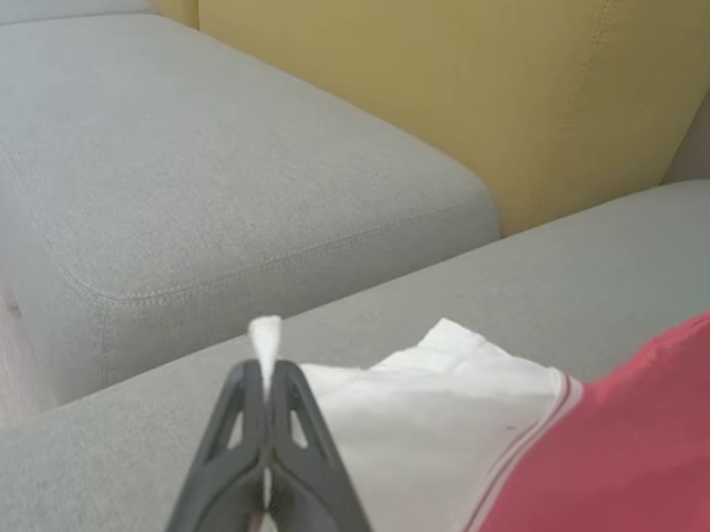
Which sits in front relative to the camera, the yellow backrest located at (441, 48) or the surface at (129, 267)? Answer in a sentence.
In this photo, of the yellow backrest located at (441, 48) and the surface at (129, 267), the one closer to the camera is the surface at (129, 267).
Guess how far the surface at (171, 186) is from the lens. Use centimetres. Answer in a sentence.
The surface at (171, 186) appears at a camera distance of 58.8 centimetres.
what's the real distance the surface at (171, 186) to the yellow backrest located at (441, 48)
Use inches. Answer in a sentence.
The surface at (171, 186) and the yellow backrest located at (441, 48) are 17.5 inches apart.
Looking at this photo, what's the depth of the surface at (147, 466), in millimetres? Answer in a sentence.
From where the picture was taken, the surface at (147, 466) is about 281 millimetres away.
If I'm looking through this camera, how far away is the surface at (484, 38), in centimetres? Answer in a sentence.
The distance between the lens and the surface at (484, 38) is 76.3 centimetres.
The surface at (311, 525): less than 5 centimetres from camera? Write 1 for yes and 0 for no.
0
